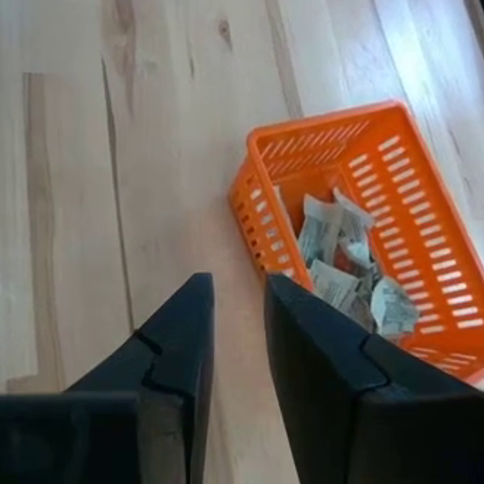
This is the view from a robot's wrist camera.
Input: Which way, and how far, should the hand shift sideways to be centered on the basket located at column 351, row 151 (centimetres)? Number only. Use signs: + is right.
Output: 8.3
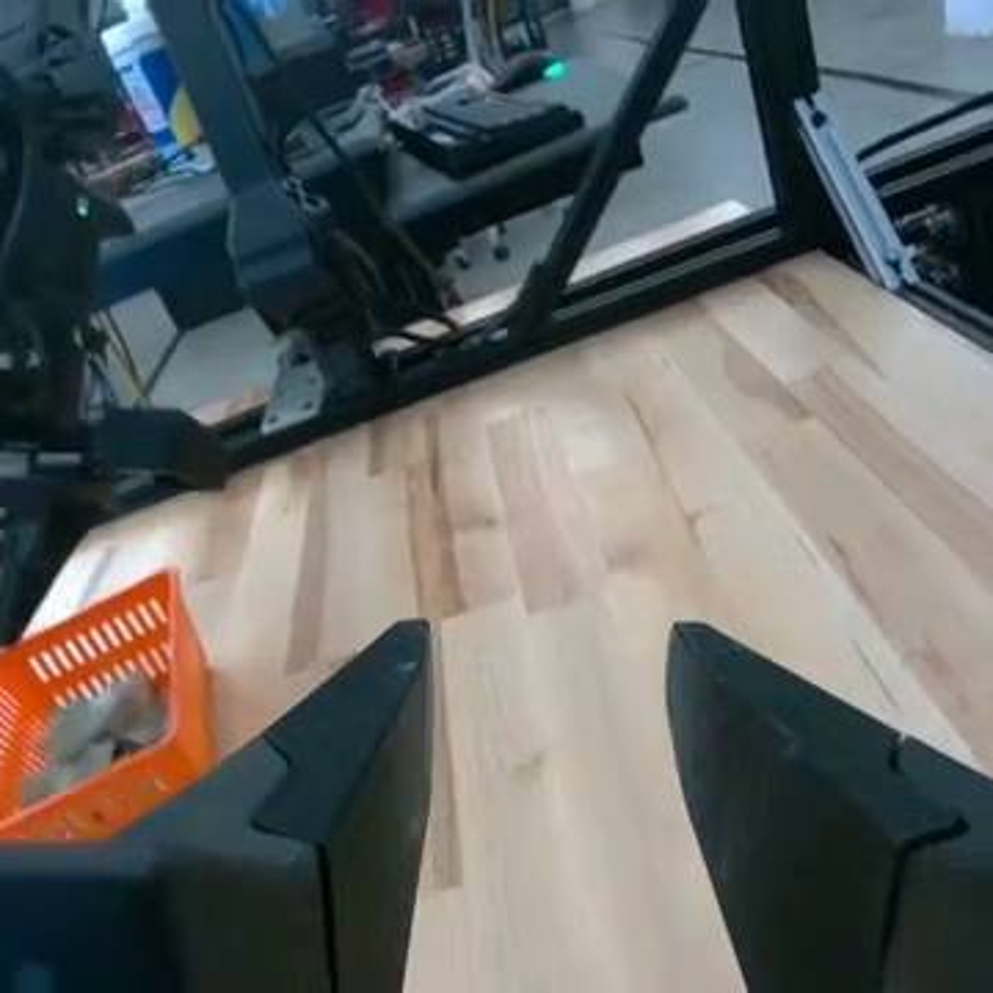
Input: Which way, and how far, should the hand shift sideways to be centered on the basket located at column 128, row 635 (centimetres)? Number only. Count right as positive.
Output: -19.7
